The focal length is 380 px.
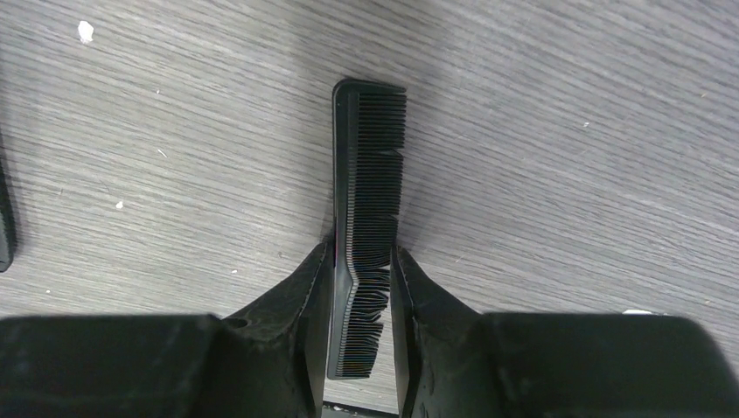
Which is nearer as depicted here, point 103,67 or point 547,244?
point 103,67

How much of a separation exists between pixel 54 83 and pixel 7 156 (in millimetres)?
39

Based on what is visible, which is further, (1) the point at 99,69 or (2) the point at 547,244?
(2) the point at 547,244

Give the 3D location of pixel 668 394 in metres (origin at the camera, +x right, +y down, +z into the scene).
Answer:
(0.024, 0.015, 0.030)

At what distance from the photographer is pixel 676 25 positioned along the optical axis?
0.094m

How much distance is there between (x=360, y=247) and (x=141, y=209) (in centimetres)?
8.3

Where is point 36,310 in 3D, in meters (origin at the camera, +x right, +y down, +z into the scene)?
(-0.165, 0.050, 0.186)

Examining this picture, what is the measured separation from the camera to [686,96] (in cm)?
10.6

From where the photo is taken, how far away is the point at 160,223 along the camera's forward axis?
0.144 meters

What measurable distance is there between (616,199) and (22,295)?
25.8 centimetres

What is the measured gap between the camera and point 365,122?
0.112m

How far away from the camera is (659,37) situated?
96mm

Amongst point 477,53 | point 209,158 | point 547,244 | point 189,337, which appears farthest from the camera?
point 547,244

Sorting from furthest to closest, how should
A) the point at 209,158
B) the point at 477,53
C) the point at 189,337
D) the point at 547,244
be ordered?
the point at 547,244, the point at 209,158, the point at 477,53, the point at 189,337

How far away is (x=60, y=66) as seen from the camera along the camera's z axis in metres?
0.106

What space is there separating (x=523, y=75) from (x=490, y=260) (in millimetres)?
75

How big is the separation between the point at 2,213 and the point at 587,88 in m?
0.199

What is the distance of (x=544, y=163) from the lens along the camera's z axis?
122 mm

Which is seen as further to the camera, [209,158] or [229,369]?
[209,158]

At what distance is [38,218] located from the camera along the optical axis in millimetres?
145

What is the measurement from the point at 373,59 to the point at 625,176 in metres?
0.091

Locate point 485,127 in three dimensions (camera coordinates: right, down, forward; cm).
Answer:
(3.5, -2.5, 11.4)

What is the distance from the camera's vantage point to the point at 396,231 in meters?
0.140
